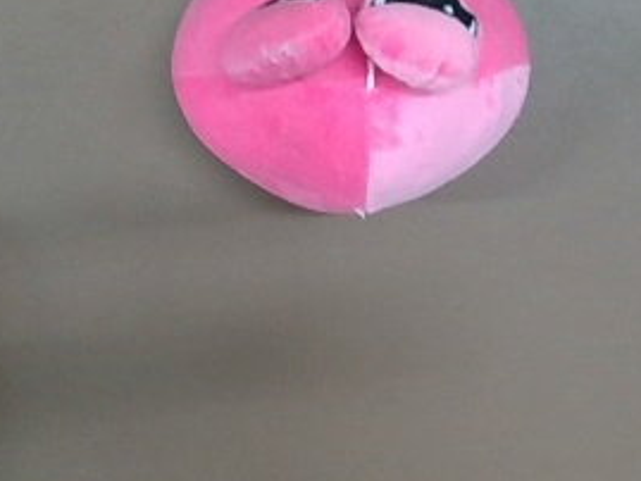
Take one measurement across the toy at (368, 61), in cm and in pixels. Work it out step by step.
Real size ≈ 18.2 cm
Edge pixels: (187, 122), (515, 13)
Size in pixels = √((515 - 187)² + (122 - 13)²) = 346 px
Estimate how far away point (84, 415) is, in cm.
61.4
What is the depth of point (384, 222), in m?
0.59
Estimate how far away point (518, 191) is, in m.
0.58
